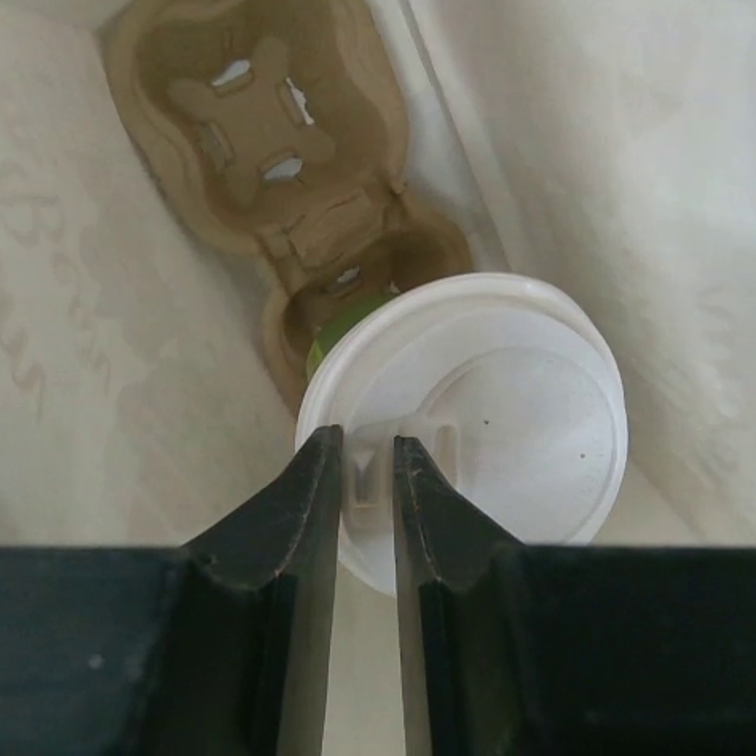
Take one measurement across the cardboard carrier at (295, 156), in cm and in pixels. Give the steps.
Real size ≈ 10.2 cm
Edges: (183, 223), (401, 94)
Size in the image = √((401 - 183)² + (223 - 94)²) = 253 px
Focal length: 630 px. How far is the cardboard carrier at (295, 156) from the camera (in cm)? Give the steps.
Depth = focal length · real size / size in the image = 630 · 10.2 / 253 = 25.4 cm
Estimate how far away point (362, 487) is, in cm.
14.6
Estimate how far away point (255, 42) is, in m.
0.25
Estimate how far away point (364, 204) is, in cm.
25.5
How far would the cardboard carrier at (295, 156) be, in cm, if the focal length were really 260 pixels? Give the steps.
Depth = focal length · real size / size in the image = 260 · 10.2 / 253 = 10.5 cm
